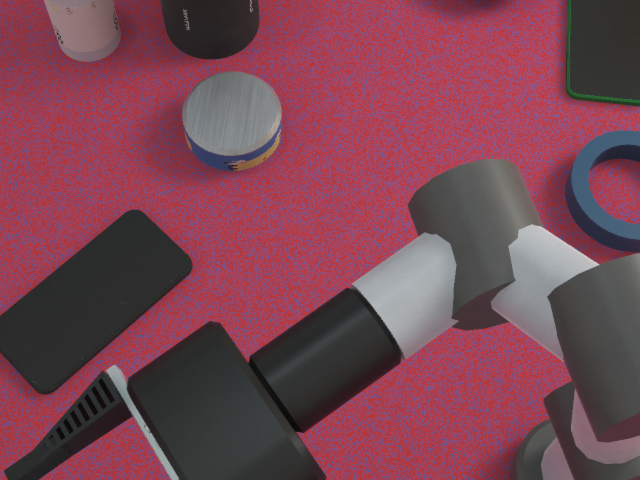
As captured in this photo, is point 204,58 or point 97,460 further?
point 204,58

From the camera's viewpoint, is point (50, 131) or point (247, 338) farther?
point (50, 131)

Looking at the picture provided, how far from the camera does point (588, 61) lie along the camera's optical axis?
3.131 ft

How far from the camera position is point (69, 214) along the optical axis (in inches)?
34.98

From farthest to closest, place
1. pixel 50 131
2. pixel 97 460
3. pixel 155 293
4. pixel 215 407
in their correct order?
pixel 50 131 → pixel 155 293 → pixel 97 460 → pixel 215 407

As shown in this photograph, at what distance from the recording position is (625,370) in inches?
18.19

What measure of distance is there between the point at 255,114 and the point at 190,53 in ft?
0.361

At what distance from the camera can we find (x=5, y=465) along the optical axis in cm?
79.6

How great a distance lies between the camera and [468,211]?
52.9 centimetres

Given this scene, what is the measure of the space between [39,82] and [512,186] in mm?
549

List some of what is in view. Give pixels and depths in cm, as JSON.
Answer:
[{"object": "phone", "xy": [90, 300], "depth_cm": 84.6}]

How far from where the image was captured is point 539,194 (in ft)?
2.964

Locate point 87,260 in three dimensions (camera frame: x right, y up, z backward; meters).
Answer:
(-0.191, -0.017, -0.861)

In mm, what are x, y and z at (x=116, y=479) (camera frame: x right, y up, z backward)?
(-154, -181, -792)

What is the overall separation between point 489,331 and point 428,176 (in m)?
0.149

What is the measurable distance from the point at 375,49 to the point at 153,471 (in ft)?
1.407

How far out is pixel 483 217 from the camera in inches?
20.70

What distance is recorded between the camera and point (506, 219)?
1.724 feet
